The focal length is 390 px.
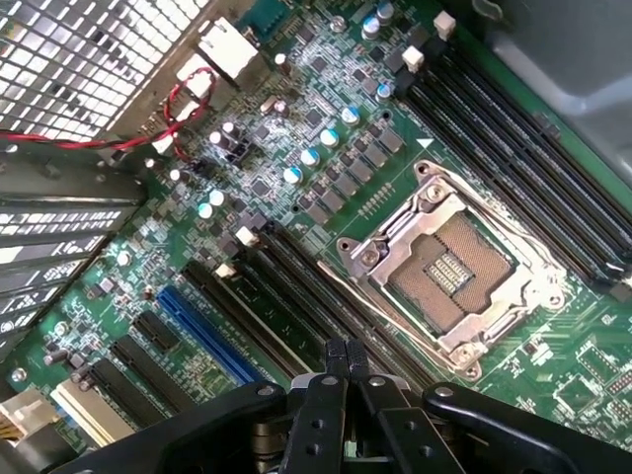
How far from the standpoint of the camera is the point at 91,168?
0.613 feet

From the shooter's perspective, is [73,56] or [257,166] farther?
[257,166]

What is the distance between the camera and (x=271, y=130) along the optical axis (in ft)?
0.667

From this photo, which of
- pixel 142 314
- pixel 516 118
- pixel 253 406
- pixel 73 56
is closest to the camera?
pixel 253 406

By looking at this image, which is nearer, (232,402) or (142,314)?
(232,402)

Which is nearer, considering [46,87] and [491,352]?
[46,87]

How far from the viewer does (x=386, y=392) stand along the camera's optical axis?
4.18 inches

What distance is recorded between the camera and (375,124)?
197 millimetres

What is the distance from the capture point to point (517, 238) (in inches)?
7.59

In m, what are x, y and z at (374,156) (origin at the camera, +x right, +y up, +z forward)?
(0.029, 0.042, 0.192)

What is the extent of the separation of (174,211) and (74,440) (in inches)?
6.01

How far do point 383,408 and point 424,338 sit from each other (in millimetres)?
114

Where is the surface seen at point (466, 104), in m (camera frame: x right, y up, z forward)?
(0.074, 0.067, 0.189)

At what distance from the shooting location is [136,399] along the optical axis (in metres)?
0.219

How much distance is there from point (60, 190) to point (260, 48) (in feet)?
0.386

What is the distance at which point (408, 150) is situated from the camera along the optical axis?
0.197 meters

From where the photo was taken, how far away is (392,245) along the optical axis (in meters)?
0.193

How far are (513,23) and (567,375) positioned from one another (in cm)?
17.2

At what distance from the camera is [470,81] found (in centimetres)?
18.9

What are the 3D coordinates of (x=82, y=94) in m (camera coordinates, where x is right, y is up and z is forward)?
(-0.090, 0.057, 0.148)

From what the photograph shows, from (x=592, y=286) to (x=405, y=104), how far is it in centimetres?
12.8

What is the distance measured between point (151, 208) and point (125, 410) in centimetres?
11.3

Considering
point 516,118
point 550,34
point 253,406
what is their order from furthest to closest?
point 516,118
point 550,34
point 253,406
